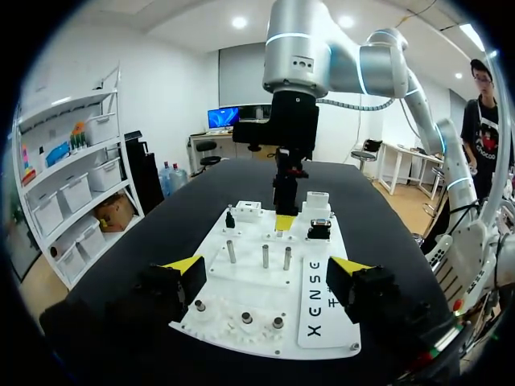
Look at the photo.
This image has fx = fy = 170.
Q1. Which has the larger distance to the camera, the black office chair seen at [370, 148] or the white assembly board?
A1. the black office chair

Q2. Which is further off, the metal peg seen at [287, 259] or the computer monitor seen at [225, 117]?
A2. the computer monitor

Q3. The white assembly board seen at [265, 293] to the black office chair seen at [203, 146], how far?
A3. approximately 226.8 centimetres

